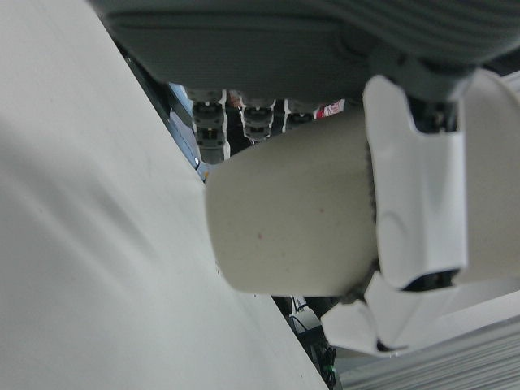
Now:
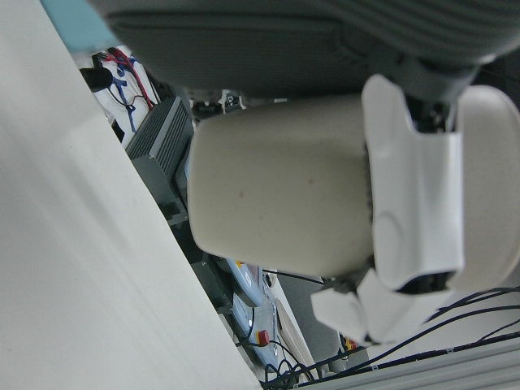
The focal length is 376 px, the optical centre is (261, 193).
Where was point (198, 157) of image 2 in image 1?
moved
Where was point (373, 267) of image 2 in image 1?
on the gripper
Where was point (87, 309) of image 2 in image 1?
out of view
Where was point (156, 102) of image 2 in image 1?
out of view
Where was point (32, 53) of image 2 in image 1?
out of view
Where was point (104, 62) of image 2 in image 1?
out of view
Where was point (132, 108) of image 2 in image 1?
out of view
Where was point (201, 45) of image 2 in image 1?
on the gripper
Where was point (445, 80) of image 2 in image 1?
on the gripper
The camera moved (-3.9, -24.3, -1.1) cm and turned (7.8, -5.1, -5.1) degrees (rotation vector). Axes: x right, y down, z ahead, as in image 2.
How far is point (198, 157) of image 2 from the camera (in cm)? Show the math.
In image 1: it moved, so can't triangulate
Depth by eye: about 11.9 cm
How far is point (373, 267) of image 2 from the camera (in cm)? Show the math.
In image 1: it moves with the camera, so can't triangulate
Depth by eye: about 9.4 cm
